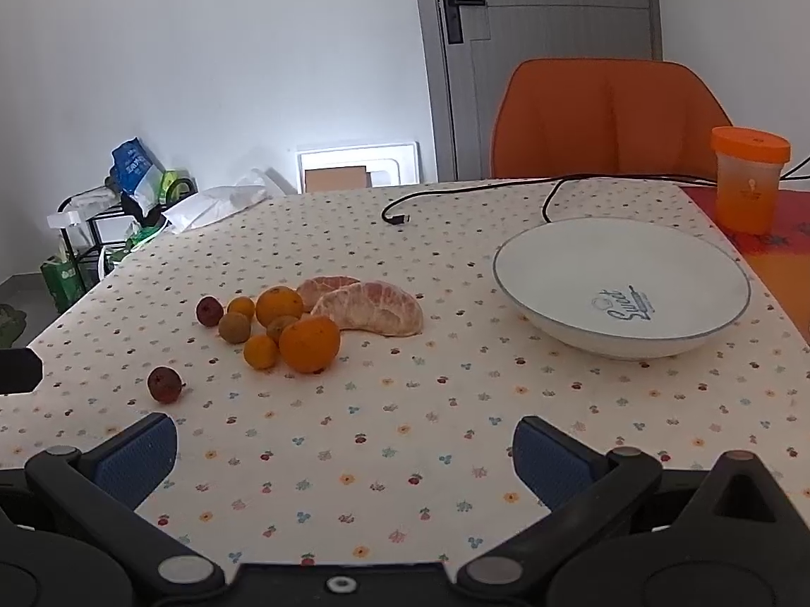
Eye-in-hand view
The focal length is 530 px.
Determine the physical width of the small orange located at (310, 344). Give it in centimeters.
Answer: around 4.3 centimeters
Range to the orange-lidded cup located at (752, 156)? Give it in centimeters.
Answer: around 42.2 centimeters
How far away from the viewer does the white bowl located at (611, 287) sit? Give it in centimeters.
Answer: around 40.3 centimeters
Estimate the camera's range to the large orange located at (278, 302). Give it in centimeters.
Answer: around 42.1 centimeters
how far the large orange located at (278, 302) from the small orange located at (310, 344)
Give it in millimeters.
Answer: around 73 millimeters
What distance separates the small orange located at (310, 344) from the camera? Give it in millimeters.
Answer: around 361 millimeters
